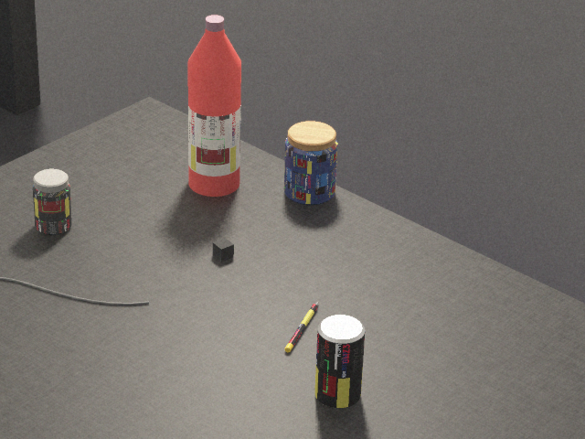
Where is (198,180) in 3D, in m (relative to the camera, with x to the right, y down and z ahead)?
(-0.159, -0.066, 2.832)

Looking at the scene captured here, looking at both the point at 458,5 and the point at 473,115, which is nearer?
the point at 473,115

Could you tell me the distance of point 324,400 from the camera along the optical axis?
7.737 feet

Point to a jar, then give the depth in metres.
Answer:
[52,202], 2.683 metres

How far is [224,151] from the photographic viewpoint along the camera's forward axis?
2.797 m

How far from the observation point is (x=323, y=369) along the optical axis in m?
2.334

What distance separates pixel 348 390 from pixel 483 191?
2.329 metres

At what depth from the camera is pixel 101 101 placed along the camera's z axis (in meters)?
4.988

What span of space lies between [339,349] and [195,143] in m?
0.626

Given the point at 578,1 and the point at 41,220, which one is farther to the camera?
the point at 578,1

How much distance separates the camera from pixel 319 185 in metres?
2.799

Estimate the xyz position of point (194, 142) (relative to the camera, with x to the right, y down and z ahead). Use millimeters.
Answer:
(-165, -130, 2799)

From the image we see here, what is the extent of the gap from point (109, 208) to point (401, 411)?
698mm

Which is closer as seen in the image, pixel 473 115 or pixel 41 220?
pixel 41 220

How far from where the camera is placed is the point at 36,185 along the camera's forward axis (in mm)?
2680

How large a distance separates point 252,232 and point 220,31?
33.3cm

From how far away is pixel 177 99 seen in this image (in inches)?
197.31

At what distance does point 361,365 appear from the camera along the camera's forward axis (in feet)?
7.684
